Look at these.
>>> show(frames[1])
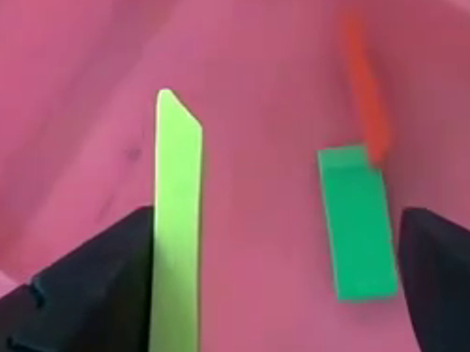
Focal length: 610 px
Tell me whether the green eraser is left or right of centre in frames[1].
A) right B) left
A
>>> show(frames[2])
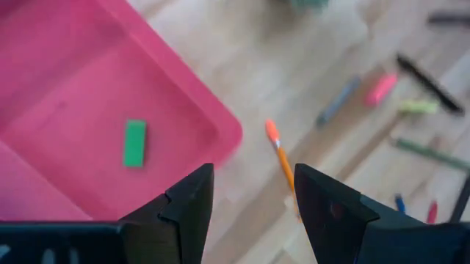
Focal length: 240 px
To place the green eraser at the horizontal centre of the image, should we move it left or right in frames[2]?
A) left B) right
B
